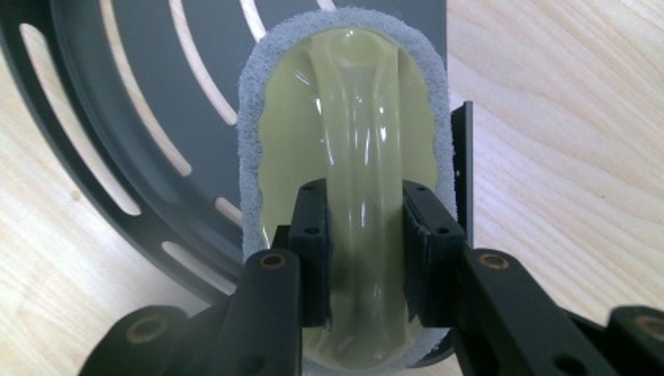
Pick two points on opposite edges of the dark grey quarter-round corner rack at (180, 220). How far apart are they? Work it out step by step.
Physical span ≈ 7.6 cm
Opposite edges: (69, 171), (208, 98)
Span in pixels = √((208 - 69)² + (171 - 98)²) = 157 px
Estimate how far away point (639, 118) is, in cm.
18.2
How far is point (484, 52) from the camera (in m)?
0.184
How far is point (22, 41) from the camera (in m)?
0.169
